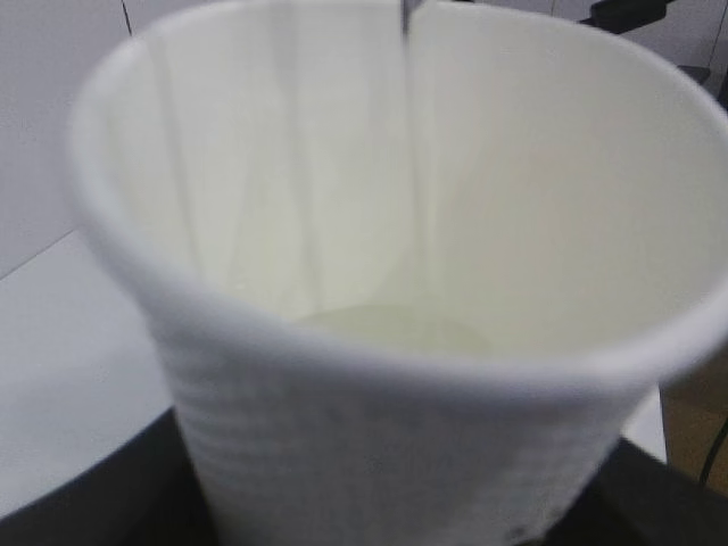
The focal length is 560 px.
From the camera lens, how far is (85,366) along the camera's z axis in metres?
0.446

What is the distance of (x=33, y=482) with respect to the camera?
35.9 cm

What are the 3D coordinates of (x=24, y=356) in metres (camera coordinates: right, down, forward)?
(-0.275, 0.083, 0.457)

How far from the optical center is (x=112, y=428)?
0.394m

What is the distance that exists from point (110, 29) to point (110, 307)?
0.290 m

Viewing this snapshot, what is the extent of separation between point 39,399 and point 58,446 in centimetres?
5.3

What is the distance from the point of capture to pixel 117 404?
413mm

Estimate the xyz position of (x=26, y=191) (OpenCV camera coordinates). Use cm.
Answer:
(-32.6, -6.1, 54.5)

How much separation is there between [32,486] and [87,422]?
0.053 meters

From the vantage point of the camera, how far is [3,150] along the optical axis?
0.509 metres

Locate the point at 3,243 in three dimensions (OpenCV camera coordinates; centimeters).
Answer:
(-34.9, -1.0, 54.7)

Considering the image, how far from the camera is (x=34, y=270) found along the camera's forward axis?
1.835 feet

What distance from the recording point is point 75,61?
0.552m

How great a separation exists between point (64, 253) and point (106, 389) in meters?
0.225

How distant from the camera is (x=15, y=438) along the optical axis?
1.272 feet

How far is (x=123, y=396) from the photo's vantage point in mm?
420

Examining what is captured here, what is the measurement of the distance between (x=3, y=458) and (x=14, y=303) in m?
0.187
